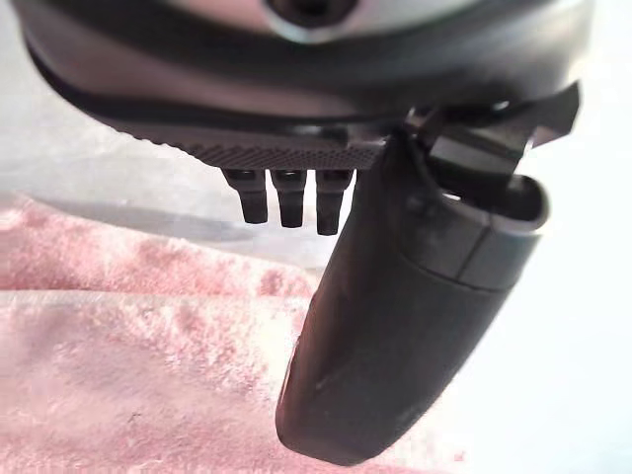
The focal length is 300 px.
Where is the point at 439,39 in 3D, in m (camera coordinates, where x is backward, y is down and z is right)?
(-0.044, -0.031, 0.018)

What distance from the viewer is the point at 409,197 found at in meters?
0.057

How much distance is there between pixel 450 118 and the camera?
0.055 meters

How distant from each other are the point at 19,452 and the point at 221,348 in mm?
88

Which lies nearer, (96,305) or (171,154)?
(96,305)

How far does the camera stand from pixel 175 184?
233mm

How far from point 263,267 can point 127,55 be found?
0.164m

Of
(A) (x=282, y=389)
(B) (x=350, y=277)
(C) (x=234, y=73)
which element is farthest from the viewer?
(A) (x=282, y=389)

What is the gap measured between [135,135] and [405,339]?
7.4cm

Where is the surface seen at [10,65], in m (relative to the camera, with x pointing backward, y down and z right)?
(-0.219, -0.139, -0.231)

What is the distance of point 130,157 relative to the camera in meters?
0.228

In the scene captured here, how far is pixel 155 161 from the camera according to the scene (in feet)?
0.761

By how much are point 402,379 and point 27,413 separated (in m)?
0.159

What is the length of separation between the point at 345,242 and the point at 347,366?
0.033m

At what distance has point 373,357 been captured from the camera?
0.073 m

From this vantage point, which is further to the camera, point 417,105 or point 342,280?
point 342,280

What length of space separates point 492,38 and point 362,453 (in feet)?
0.359

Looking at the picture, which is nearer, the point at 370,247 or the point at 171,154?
the point at 370,247

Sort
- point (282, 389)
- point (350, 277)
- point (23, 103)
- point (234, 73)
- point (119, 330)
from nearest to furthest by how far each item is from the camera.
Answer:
1. point (234, 73)
2. point (350, 277)
3. point (282, 389)
4. point (119, 330)
5. point (23, 103)

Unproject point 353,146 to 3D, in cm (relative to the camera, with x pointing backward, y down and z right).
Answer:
(-7.1, -2.4, 0.9)

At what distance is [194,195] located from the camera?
0.234 metres

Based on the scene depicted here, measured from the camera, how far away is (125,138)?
0.752 ft

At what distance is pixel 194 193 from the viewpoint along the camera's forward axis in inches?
9.24
